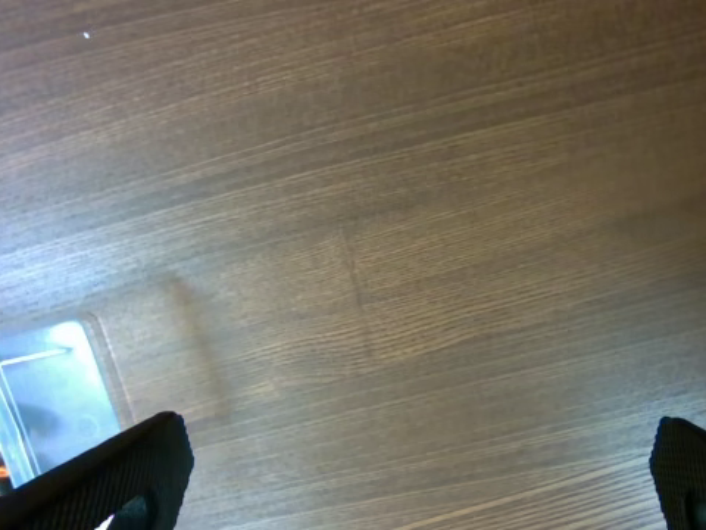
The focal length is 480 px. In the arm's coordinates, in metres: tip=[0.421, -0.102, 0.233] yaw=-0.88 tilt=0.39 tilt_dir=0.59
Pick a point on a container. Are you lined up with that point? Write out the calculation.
Container: pixel (33, 365)
Going straight down, the gripper lands at: (410, 297)
Error right in the picture ≈ -0.271 m
Error up in the picture ≈ -0.050 m
Picture right, in the arm's axes = (cos(yaw), sin(yaw)) = (cos(-0.88), sin(-0.88)) = (0.637, -0.771)
Picture up, in the arm's axes = (-sin(yaw), cos(yaw)) = (0.771, 0.637)
Move = error right × picture right + error up × picture up = -0.271 × (0.637, -0.771) + (-0.050) × (0.771, 0.637) = (-0.211, 0.177) m
Target = tip + move = (0.421, -0.102) + (-0.211, 0.177) = (0.210, 0.075) m
Length of the move = √((-0.211)² + 0.177²) = 0.275 m
Lined up (within 0.02 m)? 0.275 ≥ 0.02, so no
